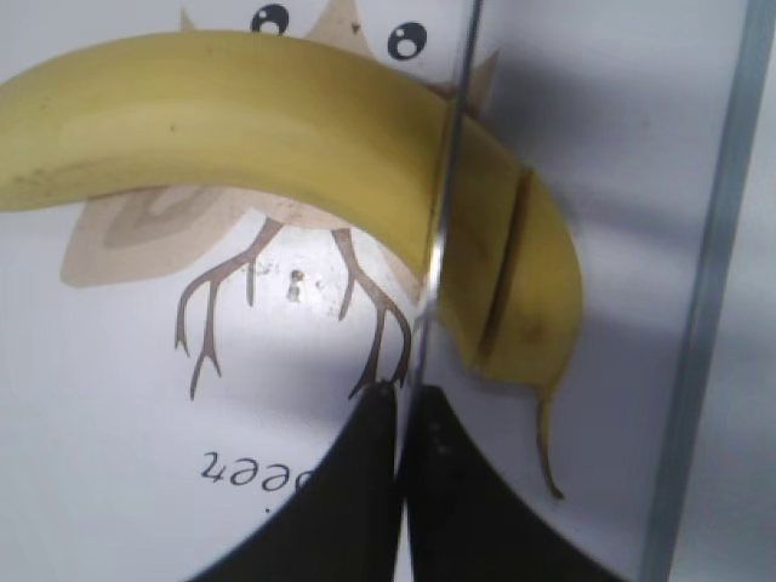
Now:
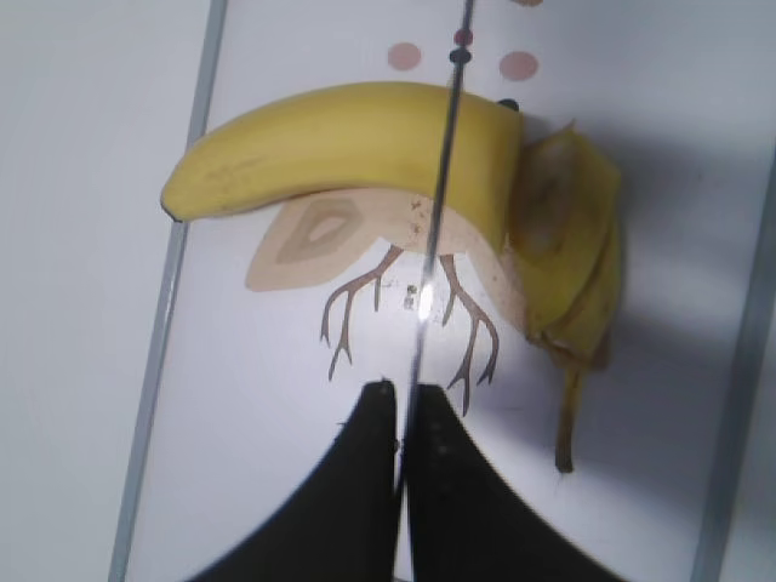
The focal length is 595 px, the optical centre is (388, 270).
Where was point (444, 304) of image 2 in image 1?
[340, 293]
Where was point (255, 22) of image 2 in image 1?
out of view
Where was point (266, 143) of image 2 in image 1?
[66, 76]
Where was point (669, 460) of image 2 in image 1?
[613, 463]
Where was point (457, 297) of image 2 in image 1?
[357, 283]
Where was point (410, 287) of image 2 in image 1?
[295, 273]
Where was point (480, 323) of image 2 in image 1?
[387, 314]
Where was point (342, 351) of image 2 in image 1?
[207, 359]
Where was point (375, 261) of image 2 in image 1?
[245, 240]
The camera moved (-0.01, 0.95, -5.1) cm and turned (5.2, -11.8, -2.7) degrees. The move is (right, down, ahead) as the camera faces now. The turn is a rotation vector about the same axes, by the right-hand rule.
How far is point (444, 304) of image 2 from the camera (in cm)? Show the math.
Same point in image 1: (340, 293)
Lens distortion: small
With the camera's turn undone = (340, 293) rotated by (-5.2, 11.8, 2.7) degrees = (461, 348)
Shift in y = 348 - 304 = 44 px
Pixels from centre = 348 - 270 = 78 px
Depth = (focal length × move down - pixels from centre × move ahead) / shift = (595 × 0.95 - 78 × (-5.1)) / 44 = (565.25 - (-397.8)) / 44 = 963.05 / 44 = 21.9 cm
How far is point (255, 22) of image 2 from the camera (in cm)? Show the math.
Same point in image 1: out of view, so can't triangulate
Depth ≈ 24.8 cm
